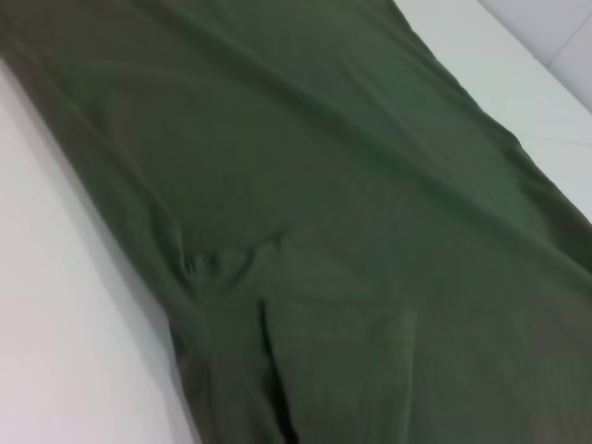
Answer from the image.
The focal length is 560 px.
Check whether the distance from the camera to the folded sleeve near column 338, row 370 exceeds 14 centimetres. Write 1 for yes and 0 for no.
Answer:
1
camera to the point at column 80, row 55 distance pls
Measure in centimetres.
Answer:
36.4 centimetres.
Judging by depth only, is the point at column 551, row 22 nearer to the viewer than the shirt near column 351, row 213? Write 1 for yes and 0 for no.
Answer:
0
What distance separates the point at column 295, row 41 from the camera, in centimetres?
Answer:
53.6 centimetres.
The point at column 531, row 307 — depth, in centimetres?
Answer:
40.7 centimetres.
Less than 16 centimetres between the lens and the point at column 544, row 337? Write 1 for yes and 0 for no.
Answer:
0
